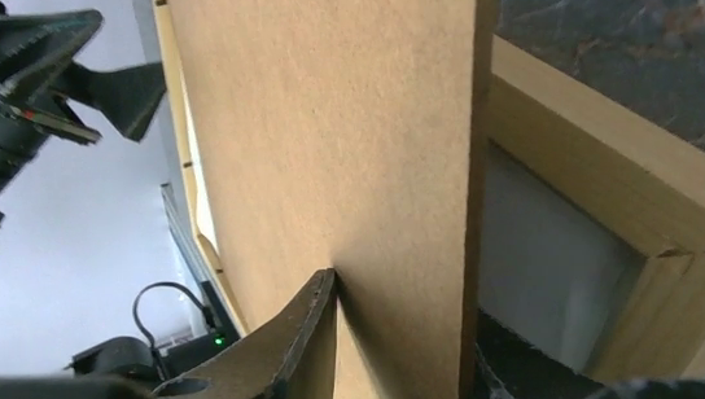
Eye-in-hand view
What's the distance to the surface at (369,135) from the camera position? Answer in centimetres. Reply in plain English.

The estimated depth of the surface at (369,135) from the camera is 9.9 cm.

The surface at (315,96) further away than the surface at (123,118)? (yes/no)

no

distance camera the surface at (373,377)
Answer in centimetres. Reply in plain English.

The estimated depth of the surface at (373,377) from the camera is 12.9 cm.

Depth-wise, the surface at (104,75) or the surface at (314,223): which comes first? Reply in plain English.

In this photo, of the surface at (104,75) and the surface at (314,223), the one closer to the camera is the surface at (314,223).

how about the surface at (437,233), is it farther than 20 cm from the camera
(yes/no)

no

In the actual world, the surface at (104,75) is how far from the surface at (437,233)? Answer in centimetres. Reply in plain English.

The straight-line distance between the surface at (104,75) and the surface at (437,233) is 48.5 cm.

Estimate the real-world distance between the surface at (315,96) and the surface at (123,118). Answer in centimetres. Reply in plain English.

The segment joining the surface at (315,96) and the surface at (123,118) has a length of 41.3 cm.

